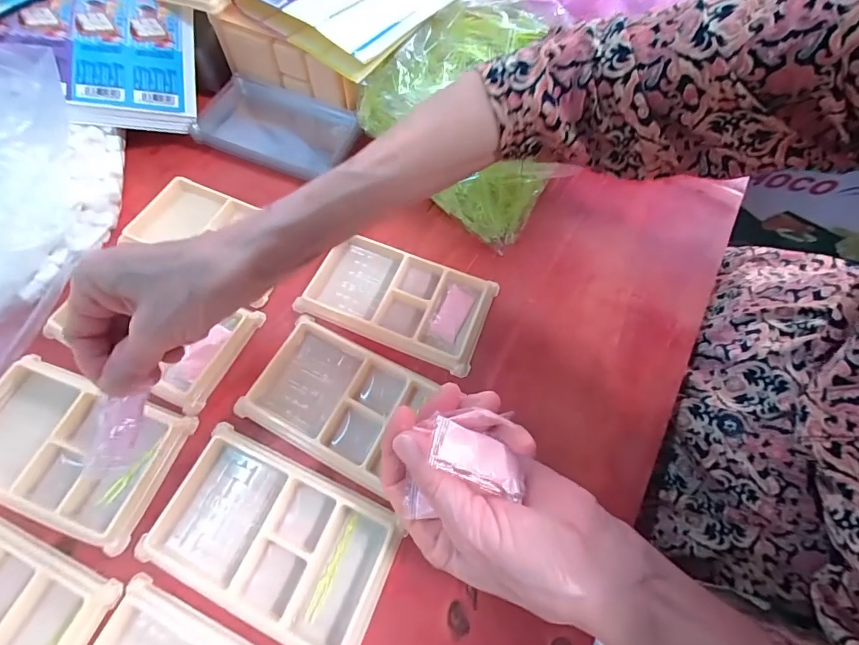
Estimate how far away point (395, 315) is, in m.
0.333
